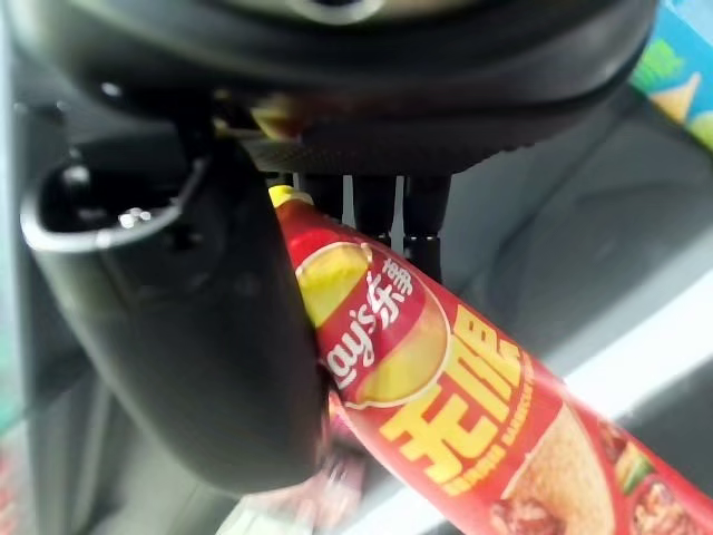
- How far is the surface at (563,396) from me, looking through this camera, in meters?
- 0.082 m.
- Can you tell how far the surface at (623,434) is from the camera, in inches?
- 3.3 in.
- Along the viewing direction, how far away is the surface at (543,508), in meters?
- 0.076 m.
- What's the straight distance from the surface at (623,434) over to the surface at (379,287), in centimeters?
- 7.1 cm.
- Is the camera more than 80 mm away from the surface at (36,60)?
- No.
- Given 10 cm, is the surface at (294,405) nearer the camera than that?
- Yes.
